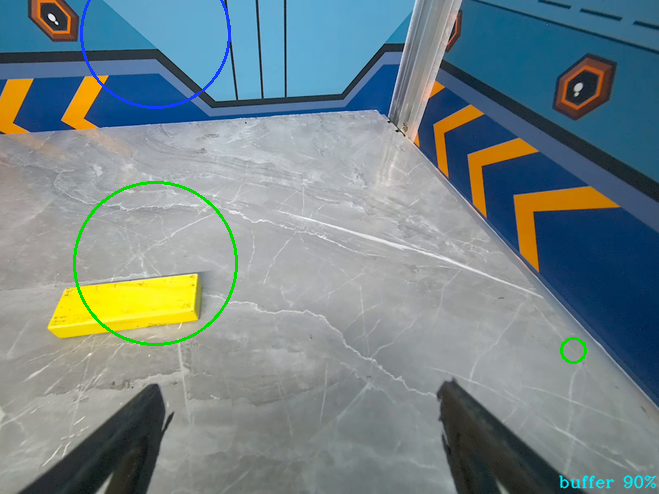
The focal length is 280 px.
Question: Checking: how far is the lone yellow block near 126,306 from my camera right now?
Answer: 18 centimetres

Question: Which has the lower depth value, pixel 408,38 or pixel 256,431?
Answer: pixel 256,431

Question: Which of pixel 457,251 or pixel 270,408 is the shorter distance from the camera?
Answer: pixel 270,408

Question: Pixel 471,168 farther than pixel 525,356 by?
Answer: 18 centimetres

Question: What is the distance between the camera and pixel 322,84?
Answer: 42 centimetres

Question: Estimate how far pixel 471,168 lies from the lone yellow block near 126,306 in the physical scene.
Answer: 41 centimetres

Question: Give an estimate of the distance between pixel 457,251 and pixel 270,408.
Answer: 20 centimetres

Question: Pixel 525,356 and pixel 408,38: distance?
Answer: 41 centimetres

